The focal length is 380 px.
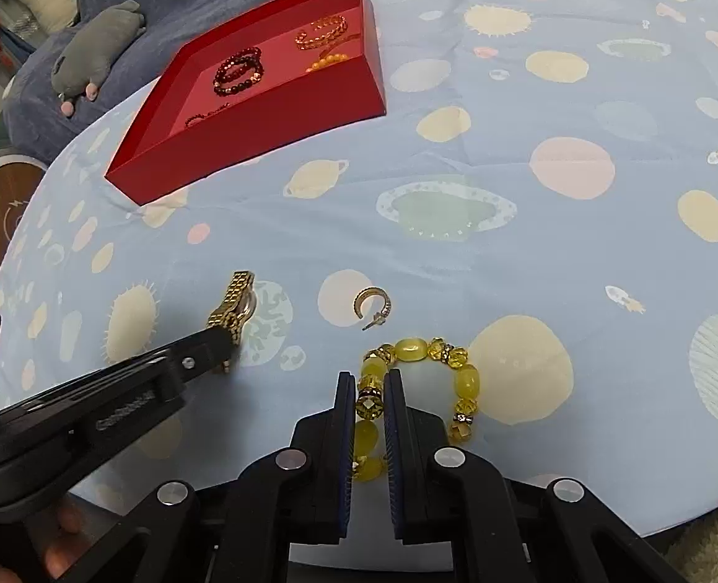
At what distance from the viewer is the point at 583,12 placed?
23.6cm

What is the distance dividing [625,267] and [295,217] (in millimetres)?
182

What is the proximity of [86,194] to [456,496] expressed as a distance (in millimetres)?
522

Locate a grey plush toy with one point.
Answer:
[96,50]

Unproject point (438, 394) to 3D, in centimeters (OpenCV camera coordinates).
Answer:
(3.3, 4.3, 15.4)

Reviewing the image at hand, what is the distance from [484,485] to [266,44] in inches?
18.84

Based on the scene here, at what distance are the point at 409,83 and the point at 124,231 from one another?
27.6 centimetres

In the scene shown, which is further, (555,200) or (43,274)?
(43,274)

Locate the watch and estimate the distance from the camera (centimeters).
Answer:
(232, 303), 20.8 centimeters

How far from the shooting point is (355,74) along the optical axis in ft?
0.70

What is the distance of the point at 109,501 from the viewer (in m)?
0.19

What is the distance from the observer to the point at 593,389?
13.0cm

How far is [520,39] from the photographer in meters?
0.24

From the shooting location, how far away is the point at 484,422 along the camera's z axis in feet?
0.47

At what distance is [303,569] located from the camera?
143 millimetres

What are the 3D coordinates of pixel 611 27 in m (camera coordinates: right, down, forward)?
(0.215, -0.228, 0.217)

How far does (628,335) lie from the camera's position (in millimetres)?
133

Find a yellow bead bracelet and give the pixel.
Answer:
(419,388)

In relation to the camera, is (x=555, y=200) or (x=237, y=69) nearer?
(x=555, y=200)

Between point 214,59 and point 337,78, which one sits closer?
point 337,78
